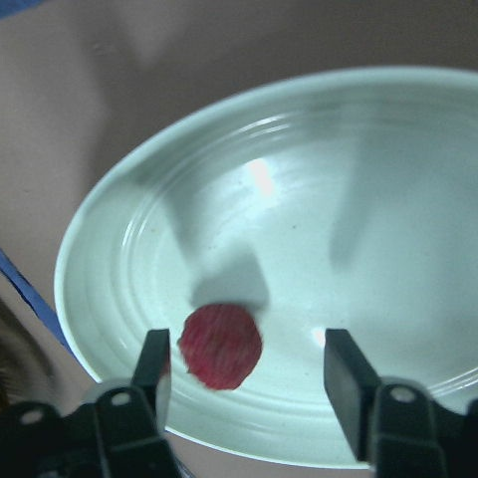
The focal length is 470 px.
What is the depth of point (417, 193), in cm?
13.5
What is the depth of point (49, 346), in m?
0.227
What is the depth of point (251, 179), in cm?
13.5
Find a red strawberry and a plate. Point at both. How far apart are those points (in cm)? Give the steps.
Red strawberry: at (219, 343), depth ≈ 17.3 cm
Plate: at (352, 199), depth ≈ 13.9 cm
Offset in the image plane ≈ 6.4 cm
Depth offset = 17.3 − 13.9 = 3.4 cm
Straight-line distance = √(offset in the image plane² + depth offset²) = √(6.4² + 3.4²) = 7.2 cm
